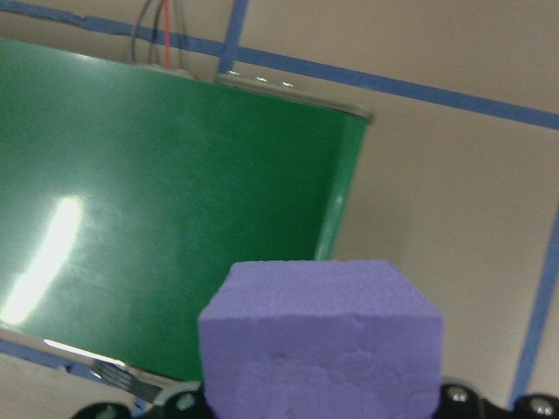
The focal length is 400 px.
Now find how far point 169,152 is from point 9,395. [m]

~0.230 m

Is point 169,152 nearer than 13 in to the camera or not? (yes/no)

yes

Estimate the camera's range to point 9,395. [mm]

~286 mm

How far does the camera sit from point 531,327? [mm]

~256 mm

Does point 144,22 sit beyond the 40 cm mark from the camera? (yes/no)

no

